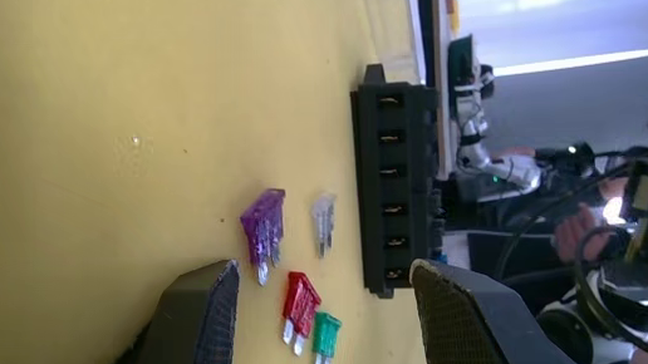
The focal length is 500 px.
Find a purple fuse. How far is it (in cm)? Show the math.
Position in the image: (264, 225)
Endpoints: (259, 282), (263, 192)
Size in pixels = √((263 - 259)² + (282 - 192)²) = 90 px
True size ≈ 2.3 cm
Depth = focal length × true size / size in pixels = 500 × 2.3 / 90 = 12.8 cm
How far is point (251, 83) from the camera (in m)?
0.125
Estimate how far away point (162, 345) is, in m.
0.066
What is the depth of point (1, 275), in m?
0.062
